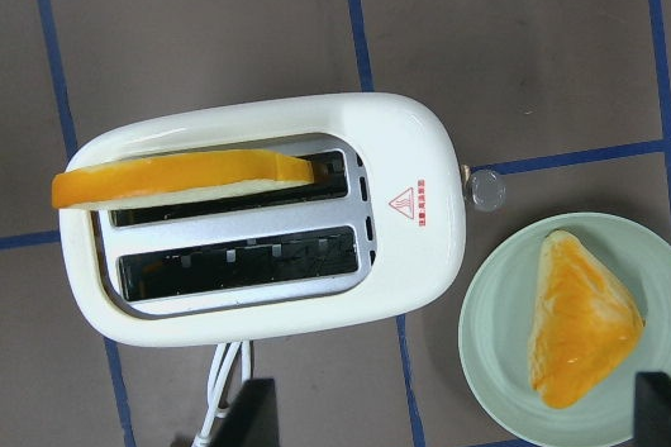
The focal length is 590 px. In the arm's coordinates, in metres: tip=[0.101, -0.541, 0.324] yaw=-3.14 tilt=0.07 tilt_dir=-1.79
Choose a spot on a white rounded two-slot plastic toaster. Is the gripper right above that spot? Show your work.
White rounded two-slot plastic toaster: at (419, 264)
Going straight down, the gripper lands at: (426, 269)
Offset right in the image ≈ -0.003 m
Offset up in the image ≈ 0.003 m
Image right, in the arm's axes = (cos(yaw), sin(yaw)) = (cos(-3.14), sin(-3.14)) = (-1.000, -0.002)
Image up, in the arm's axes = (-sin(yaw), cos(yaw)) = (0.002, -1.000)
Move = offset right × image right + offset up × image up = -0.003 × (-1.000, -0.002) + 0.003 × (0.002, -1.000) = (0.003, -0.003) m
Target = tip + move = (0.101, -0.541) + (0.003, -0.003) = (0.104, -0.544) m
Length of the move = √(0.003² + (-0.003)²) = 0.004 m
Lined up (within 0.02 m)? 0.004 < 0.02, so yes
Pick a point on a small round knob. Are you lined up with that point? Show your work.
Small round knob: at (485, 190)
Going straight down, the gripper lands at: (426, 269)
Offset right in the image ≈ 0.036 m
Offset up in the image ≈ 0.041 m
Image right, in the arm's axes = (cos(yaw), sin(yaw)) = (cos(-3.14), sin(-3.14)) = (-1.000, -0.002)
Image up, in the arm's axes = (-sin(yaw), cos(yaw)) = (0.002, -1.000)
Move = offset right × image right + offset up × image up = 0.036 × (-1.000, -0.002) + 0.041 × (0.002, -1.000) = (-0.036, -0.041) m
Target = tip + move = (0.101, -0.541) + (-0.036, -0.041) = (0.065, -0.582) m
Length of the move = √((-0.036)² + (-0.041)²) = 0.055 m
Lined up (within 0.02 m)? 0.055 ≥ 0.02, so no
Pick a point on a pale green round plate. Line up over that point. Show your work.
Pale green round plate: at (493, 353)
Going straight down, the gripper lands at: (426, 269)
Offset right in the image ≈ 0.061 m
Offset up in the image ≈ -0.106 m
Image right, in the arm's axes = (cos(yaw), sin(yaw)) = (cos(-3.14), sin(-3.14)) = (-1.000, -0.002)
Image up, in the arm's axes = (-sin(yaw), cos(yaw)) = (0.002, -1.000)
Move = offset right × image right + offset up × image up = 0.061 × (-1.000, -0.002) + (-0.106) × (0.002, -1.000) = (-0.061, 0.106) m
Target = tip + move = (0.101, -0.541) + (-0.061, 0.106) = (0.040, -0.435) m
Length of the move = √((-0.061)² + 0.106²) = 0.122 m
Lined up before the move (within 0.02 m)? 0.122 ≥ 0.02, so no
